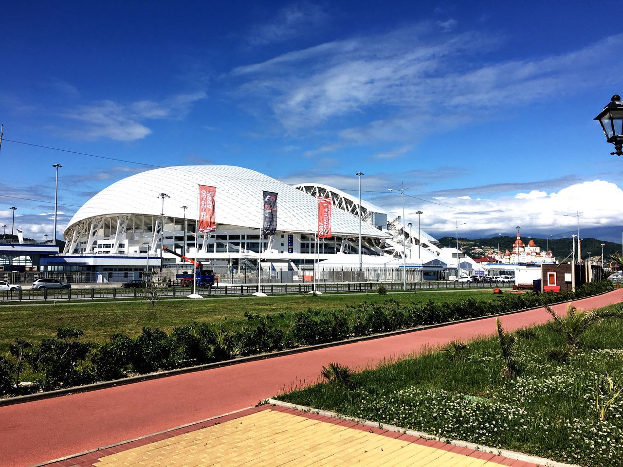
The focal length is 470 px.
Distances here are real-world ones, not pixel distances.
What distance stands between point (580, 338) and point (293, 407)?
9399mm

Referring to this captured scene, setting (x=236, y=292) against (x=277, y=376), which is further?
(x=236, y=292)

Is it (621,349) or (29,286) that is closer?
(621,349)

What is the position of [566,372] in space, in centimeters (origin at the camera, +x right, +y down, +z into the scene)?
(495, 270, 912)

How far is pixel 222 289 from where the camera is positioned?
4119cm

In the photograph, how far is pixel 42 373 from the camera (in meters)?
9.78

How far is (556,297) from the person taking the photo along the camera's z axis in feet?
94.0

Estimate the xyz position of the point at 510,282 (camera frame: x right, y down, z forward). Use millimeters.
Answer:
(28870, 7173, 68125)

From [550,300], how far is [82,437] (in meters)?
27.1

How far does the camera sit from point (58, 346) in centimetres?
923

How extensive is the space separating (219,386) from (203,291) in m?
31.4

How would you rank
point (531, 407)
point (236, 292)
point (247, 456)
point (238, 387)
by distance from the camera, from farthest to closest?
point (236, 292) → point (238, 387) → point (531, 407) → point (247, 456)

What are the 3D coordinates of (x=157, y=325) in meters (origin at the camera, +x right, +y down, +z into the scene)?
(-6.02, 3.60, 18.41)

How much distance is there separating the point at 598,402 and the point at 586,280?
42.0m

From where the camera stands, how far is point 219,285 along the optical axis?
52219 millimetres

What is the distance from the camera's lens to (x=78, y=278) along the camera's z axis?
55156 mm

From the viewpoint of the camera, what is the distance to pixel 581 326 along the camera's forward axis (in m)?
10.8

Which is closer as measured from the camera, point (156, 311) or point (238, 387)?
point (238, 387)

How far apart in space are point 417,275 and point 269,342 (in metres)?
56.2

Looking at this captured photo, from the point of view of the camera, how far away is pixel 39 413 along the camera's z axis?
7520mm

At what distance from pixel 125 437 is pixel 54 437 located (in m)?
1.01

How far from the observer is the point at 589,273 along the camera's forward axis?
43.5 m

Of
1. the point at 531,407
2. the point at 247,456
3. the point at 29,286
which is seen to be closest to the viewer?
the point at 247,456
